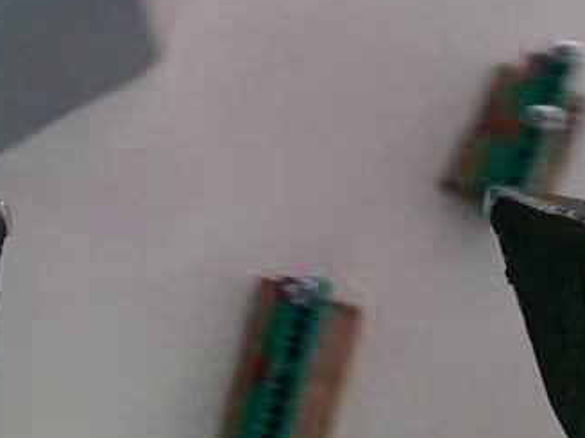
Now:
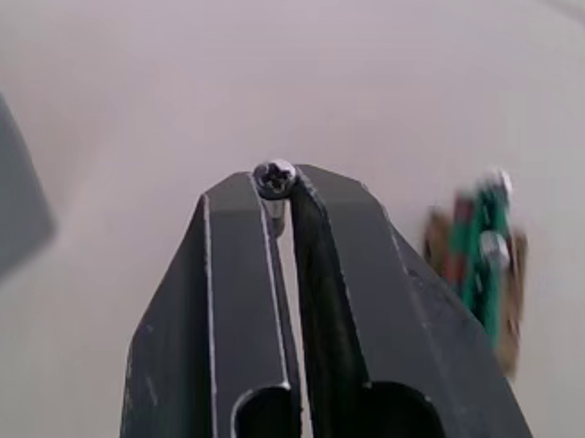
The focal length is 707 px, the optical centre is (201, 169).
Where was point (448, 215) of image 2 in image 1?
[516, 72]
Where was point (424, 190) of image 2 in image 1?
[508, 43]
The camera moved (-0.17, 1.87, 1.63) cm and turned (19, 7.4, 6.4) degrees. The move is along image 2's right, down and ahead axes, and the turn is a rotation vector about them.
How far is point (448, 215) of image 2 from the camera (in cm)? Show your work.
Same point in image 1: (516, 72)
Lens distortion: small
With the camera's turn undone = (516, 72) rotated by (-19, -7.4, -6.4) degrees = (413, 279)
Disparity in y = 279 − 215 = 64 px
Pixels from centre = 279 − 169 = 110 px
Depth = (focal length × move down − pixels from centre × move ahead) / disparity = (707 × 1.87 − 110 × 1.63) / 64 = (1322.09 − 179.3) / 64 = 1142.79 / 64 = 17.9 cm
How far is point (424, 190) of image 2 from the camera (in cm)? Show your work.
Same point in image 1: (508, 43)
Lens distortion: small
With the camera's turn undone = (508, 43) rotated by (-19, -7.4, -6.4) degrees = (400, 253)
Disparity in y = 253 − 190 = 63 px
Pixels from centre = 253 − 169 = 84 px
Depth = (focal length × move down − pixels from centre × move ahead) / disparity = (707 × 1.87 − 84 × 1.63) / 63 = (1322.09 − 136.92) / 63 = 1185.17 / 63 = 18.8 cm
